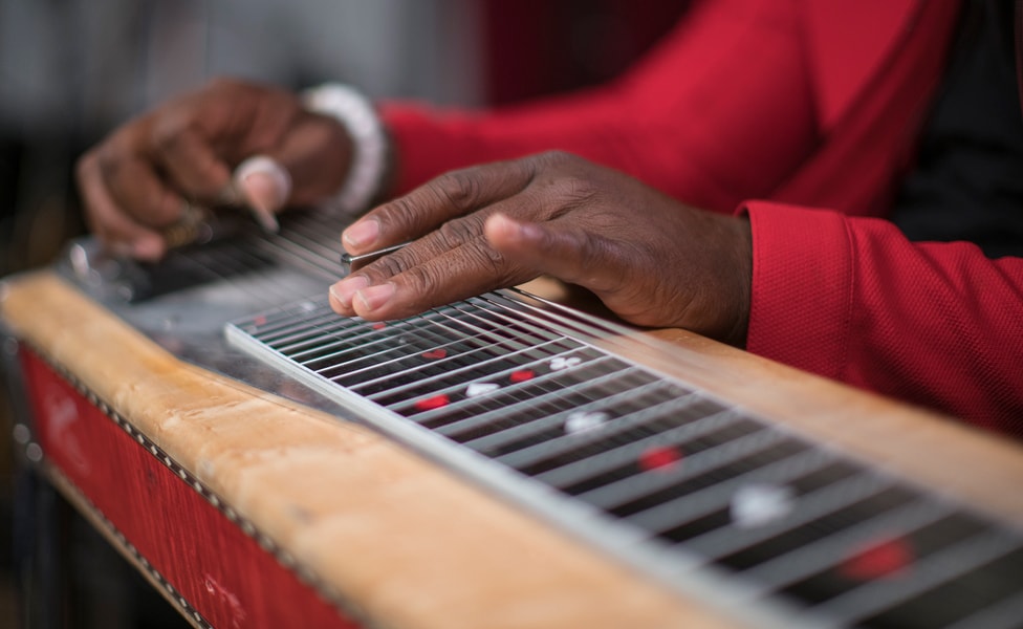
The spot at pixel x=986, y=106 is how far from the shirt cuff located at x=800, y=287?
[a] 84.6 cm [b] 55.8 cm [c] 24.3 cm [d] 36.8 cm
c
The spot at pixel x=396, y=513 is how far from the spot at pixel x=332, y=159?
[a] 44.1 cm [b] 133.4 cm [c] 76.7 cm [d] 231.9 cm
a
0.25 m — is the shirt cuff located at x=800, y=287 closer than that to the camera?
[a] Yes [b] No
b
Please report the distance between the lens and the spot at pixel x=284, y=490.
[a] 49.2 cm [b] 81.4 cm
a
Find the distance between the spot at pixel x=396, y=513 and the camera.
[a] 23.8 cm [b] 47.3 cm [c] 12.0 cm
b
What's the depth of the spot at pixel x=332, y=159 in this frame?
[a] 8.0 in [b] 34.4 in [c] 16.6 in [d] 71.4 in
b
